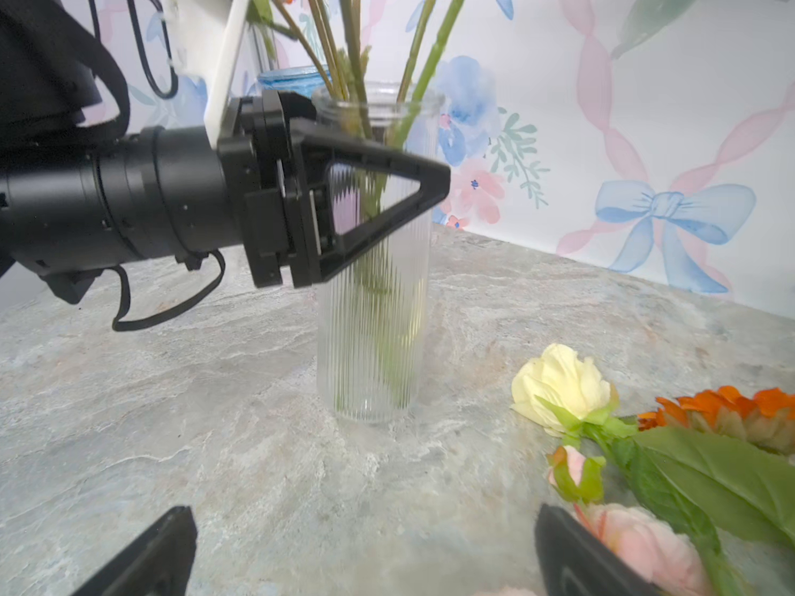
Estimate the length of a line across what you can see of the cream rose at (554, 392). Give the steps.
Physical size ≈ 6.7 cm
Opposite edges: (522, 415), (594, 364)
Apparent size = √((594 − 522)² + (415 − 364)²) = 88 px
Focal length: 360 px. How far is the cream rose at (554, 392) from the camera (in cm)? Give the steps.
Distance from the camera = focal length × physical size ÷ apparent size = 360 × 6.7 ÷ 88 = 27.4 cm
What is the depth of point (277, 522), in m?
0.260
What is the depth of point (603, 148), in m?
0.437
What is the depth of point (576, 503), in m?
0.213
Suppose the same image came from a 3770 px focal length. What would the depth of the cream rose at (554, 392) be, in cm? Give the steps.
Distance from the camera = focal length × physical size ÷ apparent size = 3770 × 6.7 ÷ 88 = 287.0 cm
